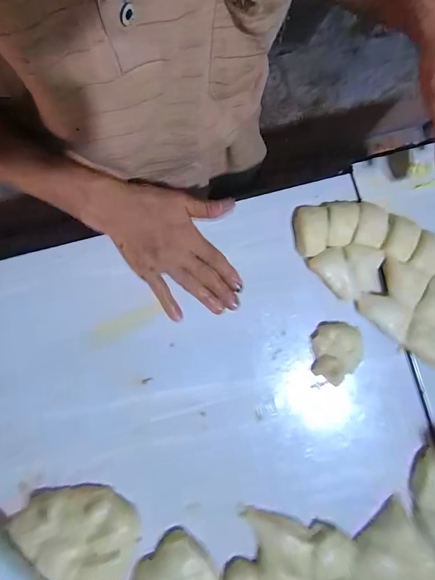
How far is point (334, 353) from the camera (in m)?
0.334
